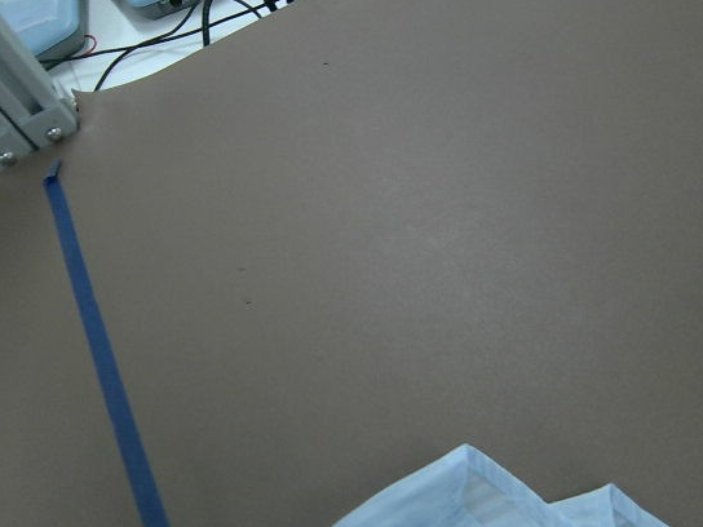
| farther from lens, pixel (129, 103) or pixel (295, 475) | Pixel (129, 103) |
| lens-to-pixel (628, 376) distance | 22.9 cm |
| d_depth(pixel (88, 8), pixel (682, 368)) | 47.9 cm |
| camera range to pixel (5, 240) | 35.9 cm |
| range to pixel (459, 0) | 39.1 cm |
